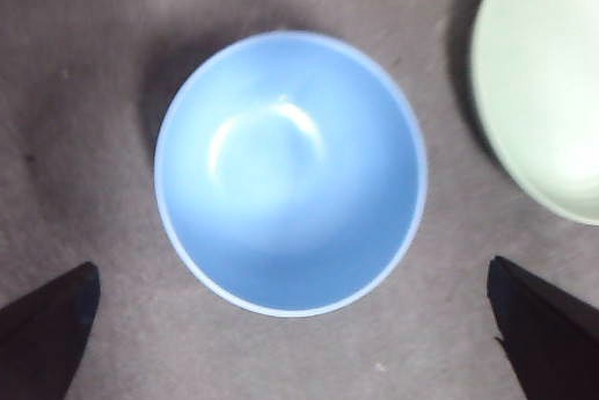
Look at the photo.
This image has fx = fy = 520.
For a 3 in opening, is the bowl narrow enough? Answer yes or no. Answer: No
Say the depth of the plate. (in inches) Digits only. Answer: 14.7
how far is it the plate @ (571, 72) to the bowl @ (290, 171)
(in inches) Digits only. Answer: 8.7
